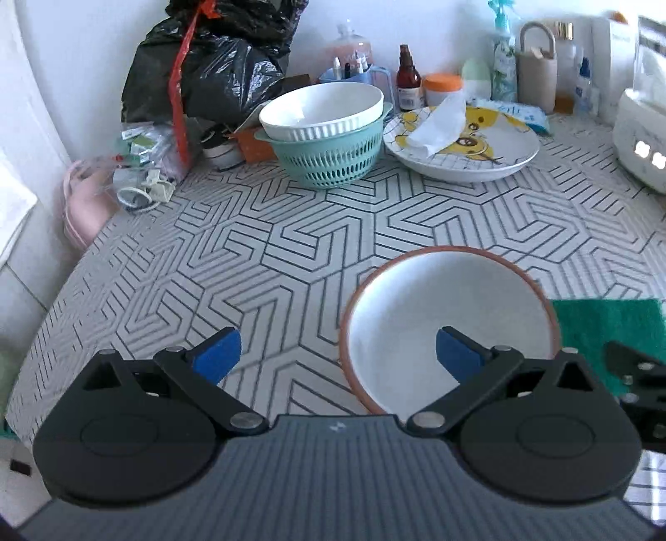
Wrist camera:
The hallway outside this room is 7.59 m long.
For this image, determine the depth of the brown-rimmed white bowl seen at (x=448, y=316). Measure in millimetres. Tell me briefly.
=> 201 millimeters from the camera.
Could you estimate how far the surface at (x=503, y=161) is from the camera? Measure in millimetres. Tell me briefly.
=> The depth is 336 millimeters.
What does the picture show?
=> A robot gripper faces a table with a geometric-patterned cover, holding dishes, a basket, bottles and a bag.
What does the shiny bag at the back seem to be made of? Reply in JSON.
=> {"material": "plastic"}
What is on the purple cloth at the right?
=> The cloth at the right is green, not purple, and part of the gripper is in front of it.
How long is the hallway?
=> 7.59 m
